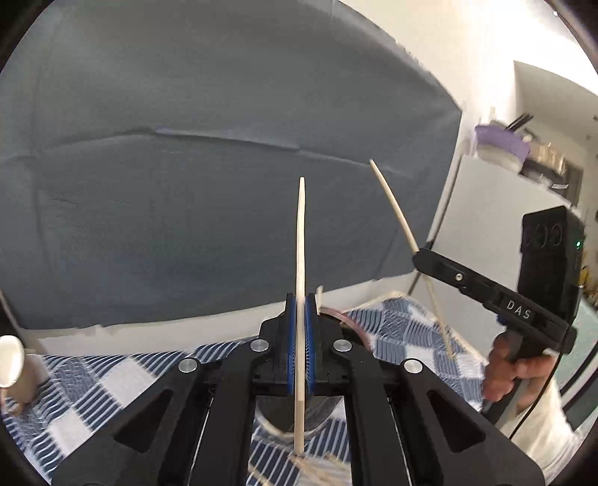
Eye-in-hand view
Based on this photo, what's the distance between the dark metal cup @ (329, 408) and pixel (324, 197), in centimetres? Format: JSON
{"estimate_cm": 33.3}
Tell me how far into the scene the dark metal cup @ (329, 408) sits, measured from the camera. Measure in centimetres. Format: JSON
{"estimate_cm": 20.2}
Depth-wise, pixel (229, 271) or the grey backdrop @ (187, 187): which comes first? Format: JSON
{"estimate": "grey backdrop @ (187, 187)"}
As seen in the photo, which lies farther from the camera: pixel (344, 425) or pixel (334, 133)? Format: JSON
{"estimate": "pixel (334, 133)"}
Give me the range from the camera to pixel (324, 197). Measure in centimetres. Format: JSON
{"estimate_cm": 40.8}
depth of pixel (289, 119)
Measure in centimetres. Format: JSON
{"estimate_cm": 30.2}
